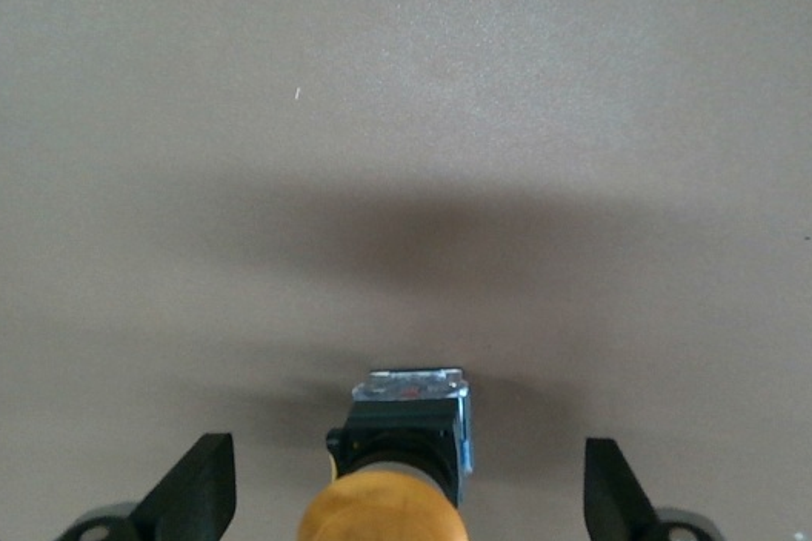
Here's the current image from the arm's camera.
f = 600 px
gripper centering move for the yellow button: left: 0.5 centimeters / down: 0.0 centimeters
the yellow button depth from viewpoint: 12.6 centimeters
